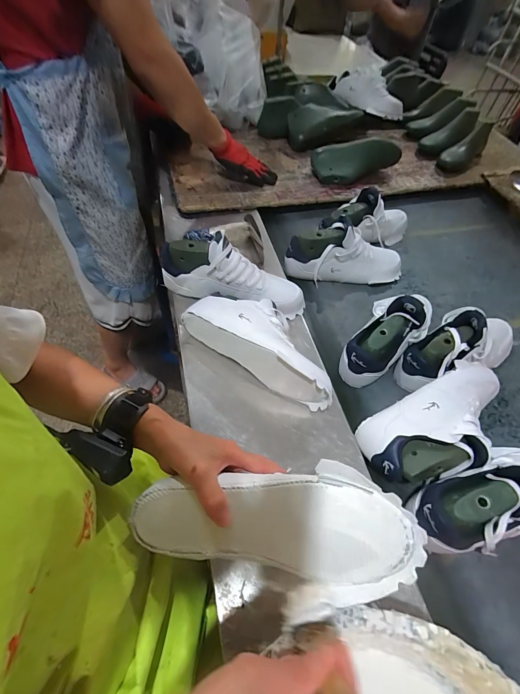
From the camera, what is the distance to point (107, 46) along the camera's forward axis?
2.045ft

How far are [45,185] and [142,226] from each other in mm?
220

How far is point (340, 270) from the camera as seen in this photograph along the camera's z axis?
69.9cm

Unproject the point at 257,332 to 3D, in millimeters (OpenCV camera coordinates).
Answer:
(-3, -22, 481)

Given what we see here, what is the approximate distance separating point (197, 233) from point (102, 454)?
517mm

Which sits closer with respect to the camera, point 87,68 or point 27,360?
point 27,360

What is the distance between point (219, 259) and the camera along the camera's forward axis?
0.539 m

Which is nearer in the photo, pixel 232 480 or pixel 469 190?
pixel 232 480

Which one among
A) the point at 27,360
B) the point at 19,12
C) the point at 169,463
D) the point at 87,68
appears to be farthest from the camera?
the point at 87,68

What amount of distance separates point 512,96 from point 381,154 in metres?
1.770

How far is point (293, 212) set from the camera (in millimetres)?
866

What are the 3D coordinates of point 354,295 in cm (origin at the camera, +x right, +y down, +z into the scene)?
(21.5, -11.6, 71.7)

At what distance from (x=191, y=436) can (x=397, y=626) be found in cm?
26.4

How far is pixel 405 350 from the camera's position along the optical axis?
0.558 metres

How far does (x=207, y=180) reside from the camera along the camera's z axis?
852mm

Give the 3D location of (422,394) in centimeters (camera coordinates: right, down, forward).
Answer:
(25.2, 7.4, 48.9)

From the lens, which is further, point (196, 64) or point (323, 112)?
point (323, 112)

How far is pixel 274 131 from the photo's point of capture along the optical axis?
1.017 meters

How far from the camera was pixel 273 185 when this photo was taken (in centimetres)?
86.2

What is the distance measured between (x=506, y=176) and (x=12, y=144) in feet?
4.173

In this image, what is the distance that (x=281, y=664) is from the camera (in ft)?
0.653

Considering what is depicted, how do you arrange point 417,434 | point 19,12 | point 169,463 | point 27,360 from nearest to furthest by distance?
1. point 27,360
2. point 169,463
3. point 417,434
4. point 19,12

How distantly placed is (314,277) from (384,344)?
0.247 metres
